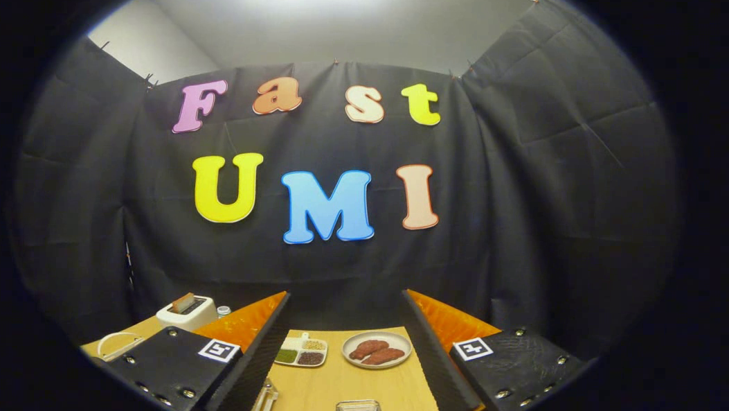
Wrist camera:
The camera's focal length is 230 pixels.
Which is the more distant of the round plate and the spot at pixel [385, 77]?
Answer: spot at pixel [385, 77]
Depth of the white toaster from the viewer, in centimetres? Number only.
Answer: 41.8
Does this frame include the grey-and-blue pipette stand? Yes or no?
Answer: no
